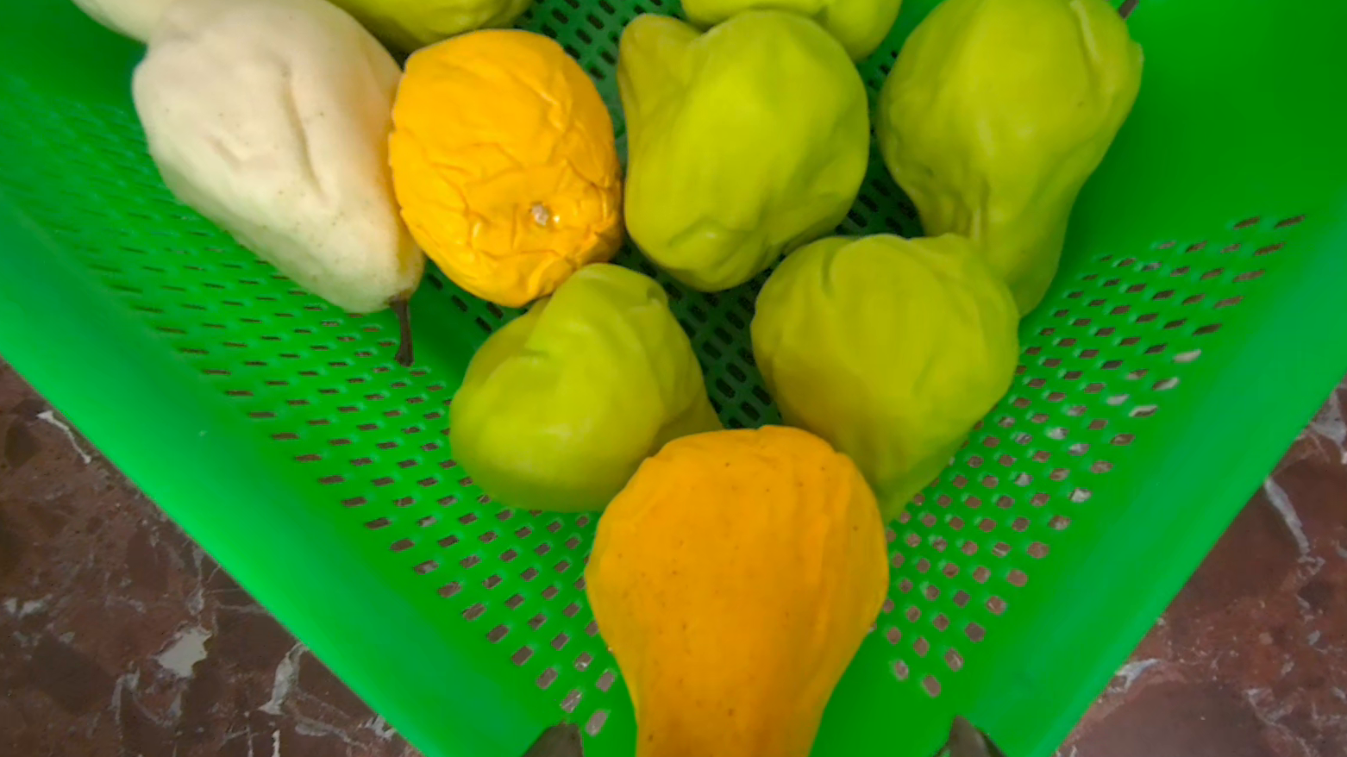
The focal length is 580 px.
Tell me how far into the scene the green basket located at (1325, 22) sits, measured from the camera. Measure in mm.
~131 mm.
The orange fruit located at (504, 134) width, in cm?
~5.8 cm.
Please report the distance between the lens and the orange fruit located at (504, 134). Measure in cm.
~15.3 cm.
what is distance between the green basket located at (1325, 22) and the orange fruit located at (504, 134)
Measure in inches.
~7.7 in.
